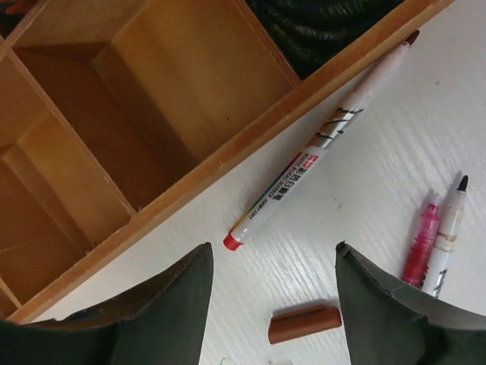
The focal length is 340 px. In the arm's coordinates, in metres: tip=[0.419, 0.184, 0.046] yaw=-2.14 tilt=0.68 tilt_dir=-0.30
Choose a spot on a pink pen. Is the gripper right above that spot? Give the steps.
Pink pen: at (421, 248)
Where the gripper would land: (287, 226)
Error right in the image: about 0.068 m
Error up in the image: about -0.006 m
Image right, in the arm's axes = (cos(yaw), sin(yaw)) = (cos(-2.14), sin(-2.14)) = (-0.539, -0.842)
Image up, in the arm's axes = (-sin(yaw), cos(yaw)) = (0.842, -0.539)
Move = error right * image right + error up * image up = 0.068 * (-0.539, -0.842) + (-0.006) * (0.842, -0.539) = (-0.042, -0.054) m
Goal = tip + move = (0.419, 0.184) + (-0.042, -0.054) = (0.377, 0.130) m
Distance to move = sqrt((-0.042)^2 + (-0.054)^2) = 0.068 m
Lined up (within 0.02 m)? 0.068 >= 0.02, so no
